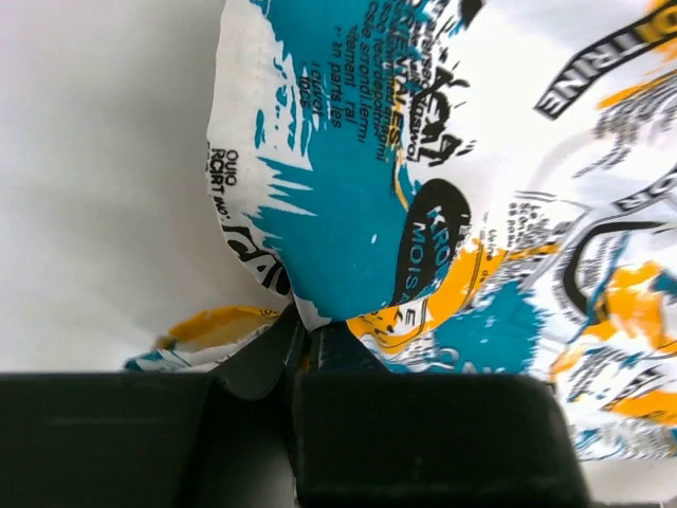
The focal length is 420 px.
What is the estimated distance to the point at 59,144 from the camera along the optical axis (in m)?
0.148

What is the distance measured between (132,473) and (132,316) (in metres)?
0.191

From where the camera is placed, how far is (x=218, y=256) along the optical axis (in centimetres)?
19.1

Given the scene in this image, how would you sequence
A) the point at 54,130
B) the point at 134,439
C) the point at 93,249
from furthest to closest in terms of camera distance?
the point at 93,249, the point at 54,130, the point at 134,439

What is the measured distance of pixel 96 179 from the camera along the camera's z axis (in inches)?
6.22

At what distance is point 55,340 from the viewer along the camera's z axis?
19.8 centimetres

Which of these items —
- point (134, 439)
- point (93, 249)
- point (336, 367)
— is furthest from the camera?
point (93, 249)

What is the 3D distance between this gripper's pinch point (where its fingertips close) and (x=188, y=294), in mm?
82

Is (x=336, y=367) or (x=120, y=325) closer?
(x=336, y=367)

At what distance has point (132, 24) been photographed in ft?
0.432

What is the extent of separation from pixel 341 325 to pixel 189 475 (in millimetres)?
79

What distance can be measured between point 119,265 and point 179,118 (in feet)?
0.240

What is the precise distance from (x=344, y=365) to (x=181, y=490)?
53mm

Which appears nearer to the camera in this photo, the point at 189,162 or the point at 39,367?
the point at 189,162

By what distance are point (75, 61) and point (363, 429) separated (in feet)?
0.507

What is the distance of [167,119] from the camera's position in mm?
151

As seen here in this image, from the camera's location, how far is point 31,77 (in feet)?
0.441

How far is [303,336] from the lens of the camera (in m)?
0.105

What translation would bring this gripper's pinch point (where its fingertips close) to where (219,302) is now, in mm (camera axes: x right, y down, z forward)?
(-51, 6, 58)

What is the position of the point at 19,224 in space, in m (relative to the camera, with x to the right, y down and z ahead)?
(-0.124, -0.012, 0.162)

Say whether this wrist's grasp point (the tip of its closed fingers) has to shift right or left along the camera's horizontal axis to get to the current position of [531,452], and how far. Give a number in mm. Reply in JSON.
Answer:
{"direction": "right", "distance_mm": 20}

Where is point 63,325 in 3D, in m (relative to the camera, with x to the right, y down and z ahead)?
(-0.127, 0.033, 0.194)

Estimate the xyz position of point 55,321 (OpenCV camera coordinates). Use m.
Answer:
(-0.129, 0.031, 0.192)

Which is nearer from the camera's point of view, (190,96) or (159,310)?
(190,96)

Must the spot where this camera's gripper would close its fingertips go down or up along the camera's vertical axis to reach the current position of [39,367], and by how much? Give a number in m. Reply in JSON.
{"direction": "down", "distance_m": 0.039}

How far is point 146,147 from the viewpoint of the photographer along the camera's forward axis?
155mm

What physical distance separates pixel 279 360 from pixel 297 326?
0.94 inches
